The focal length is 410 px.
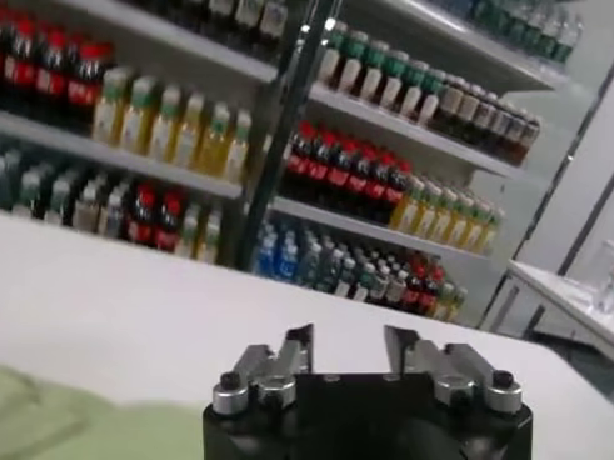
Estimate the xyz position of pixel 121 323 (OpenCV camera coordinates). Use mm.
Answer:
(-181, 91, 411)

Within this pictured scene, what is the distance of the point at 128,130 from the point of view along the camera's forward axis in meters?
1.179

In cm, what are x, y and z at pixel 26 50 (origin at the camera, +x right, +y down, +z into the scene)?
(-70.6, -45.2, 107.8)

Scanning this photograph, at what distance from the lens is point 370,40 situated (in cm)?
124.9

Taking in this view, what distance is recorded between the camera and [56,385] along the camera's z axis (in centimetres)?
31.9

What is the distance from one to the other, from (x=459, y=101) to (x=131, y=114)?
102.4 cm

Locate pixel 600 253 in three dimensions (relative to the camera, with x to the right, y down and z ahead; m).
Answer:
(1.026, 0.080, 1.377)

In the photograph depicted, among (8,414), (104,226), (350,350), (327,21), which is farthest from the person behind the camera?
(104,226)

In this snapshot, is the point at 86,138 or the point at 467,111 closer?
the point at 86,138

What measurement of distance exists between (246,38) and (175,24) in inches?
7.59

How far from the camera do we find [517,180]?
4.996 ft

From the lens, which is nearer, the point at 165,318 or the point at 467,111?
the point at 165,318

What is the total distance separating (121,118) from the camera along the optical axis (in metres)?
1.177

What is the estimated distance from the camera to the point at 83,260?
48.5 centimetres

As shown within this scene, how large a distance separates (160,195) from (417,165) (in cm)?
100.1

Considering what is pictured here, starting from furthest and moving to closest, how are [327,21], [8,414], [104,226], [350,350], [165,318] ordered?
[104,226] > [327,21] > [350,350] > [165,318] > [8,414]

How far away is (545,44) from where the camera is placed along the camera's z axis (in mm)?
1335

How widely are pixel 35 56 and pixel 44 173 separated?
32.8 cm

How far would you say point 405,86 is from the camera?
1.322 metres

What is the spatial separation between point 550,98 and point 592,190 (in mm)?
1081

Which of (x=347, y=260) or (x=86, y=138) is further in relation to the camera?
(x=347, y=260)

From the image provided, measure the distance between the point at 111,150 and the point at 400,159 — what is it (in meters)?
0.945

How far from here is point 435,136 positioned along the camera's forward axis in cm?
134.8
